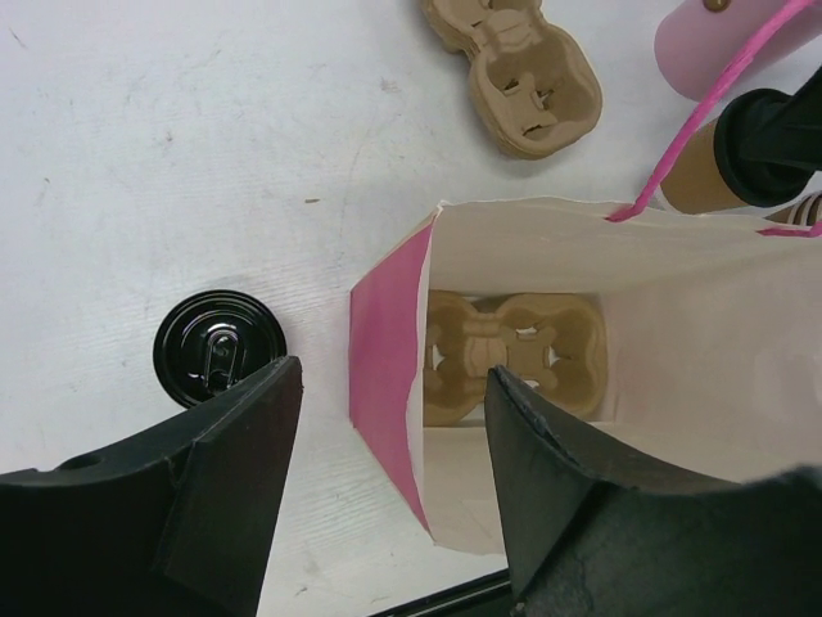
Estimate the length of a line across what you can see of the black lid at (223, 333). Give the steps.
Physical size ≈ 8.7 cm
Edges: (156, 373), (267, 308)
Size in pixels = sqrt((267 - 156)^2 + (373 - 308)^2) = 129 px
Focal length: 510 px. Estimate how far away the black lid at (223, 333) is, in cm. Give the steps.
Depth = focal length * physical size / size in pixels = 510 * 8.7 / 129 = 34.4 cm
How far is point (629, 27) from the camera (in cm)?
52.2
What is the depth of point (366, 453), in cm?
41.8
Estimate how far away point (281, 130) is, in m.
0.431
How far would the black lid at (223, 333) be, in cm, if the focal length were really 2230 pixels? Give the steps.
Depth = focal length * physical size / size in pixels = 2230 * 8.7 / 129 = 150.4 cm
